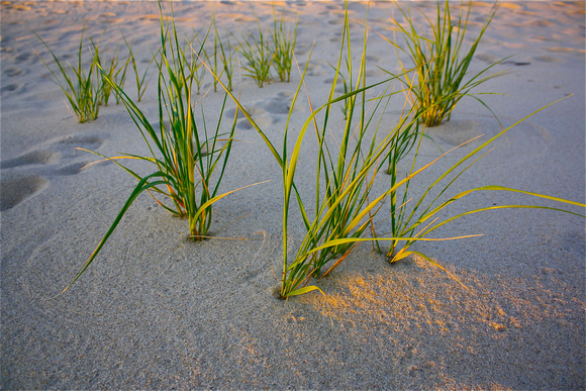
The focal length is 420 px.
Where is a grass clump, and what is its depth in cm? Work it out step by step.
Pixel: (335, 176)
Edges: (307, 291), (346, 16)
Size in pixels = √((346 − 307)² + (291 − 16)²) = 278 px
Actual size ≈ 50.1 cm
Depth = focal length × actual size / size in pixels = 420 × 50.1 / 278 = 75.7 cm
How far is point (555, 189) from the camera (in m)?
1.02
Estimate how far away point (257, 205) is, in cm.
96.6
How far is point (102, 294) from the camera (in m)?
0.77
